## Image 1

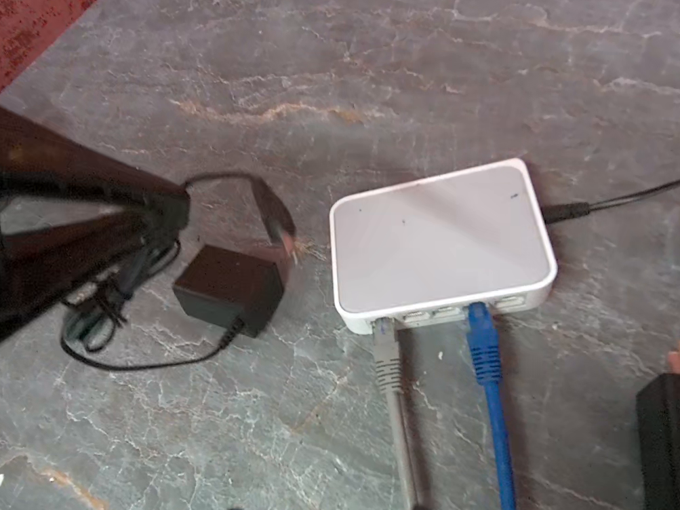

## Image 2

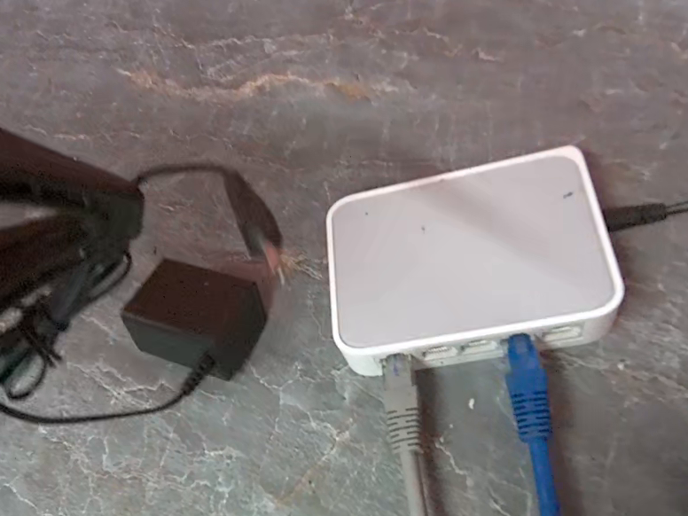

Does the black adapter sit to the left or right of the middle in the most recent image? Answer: left
